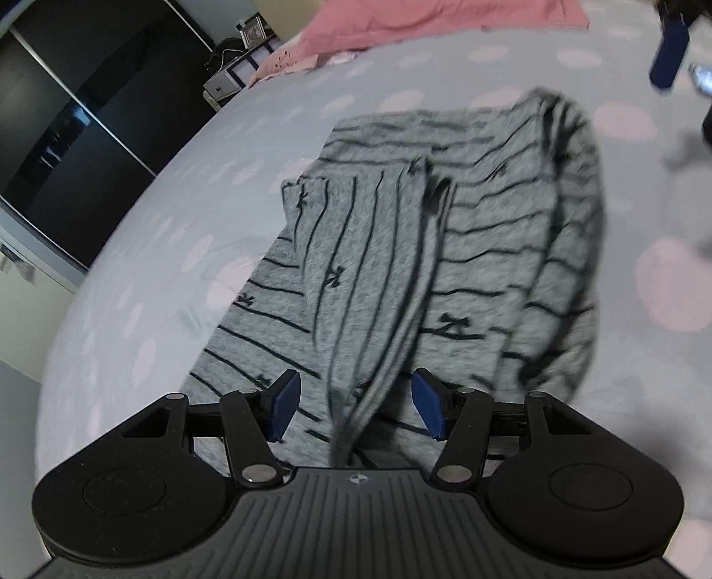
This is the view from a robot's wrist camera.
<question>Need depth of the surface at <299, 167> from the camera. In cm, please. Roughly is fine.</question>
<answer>40 cm</answer>
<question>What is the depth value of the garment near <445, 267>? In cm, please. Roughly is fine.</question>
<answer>21 cm</answer>
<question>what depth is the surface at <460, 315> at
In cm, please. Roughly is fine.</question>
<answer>19 cm</answer>
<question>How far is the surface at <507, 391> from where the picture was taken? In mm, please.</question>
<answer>149 mm</answer>
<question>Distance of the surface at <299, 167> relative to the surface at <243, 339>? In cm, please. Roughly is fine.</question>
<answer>24 cm</answer>
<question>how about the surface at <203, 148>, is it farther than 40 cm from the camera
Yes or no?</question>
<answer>yes</answer>
